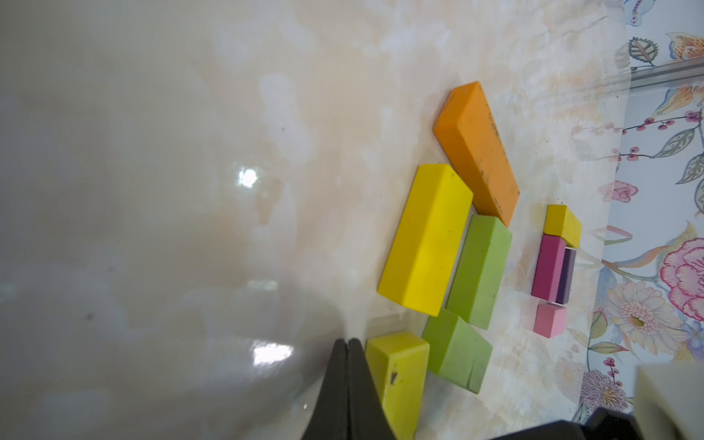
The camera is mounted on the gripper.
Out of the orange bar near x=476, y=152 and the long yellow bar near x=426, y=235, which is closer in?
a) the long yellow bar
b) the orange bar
a
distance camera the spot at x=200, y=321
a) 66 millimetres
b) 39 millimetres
a
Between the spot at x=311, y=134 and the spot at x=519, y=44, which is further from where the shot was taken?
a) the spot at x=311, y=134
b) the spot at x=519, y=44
b
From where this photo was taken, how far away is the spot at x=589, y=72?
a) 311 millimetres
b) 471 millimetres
a
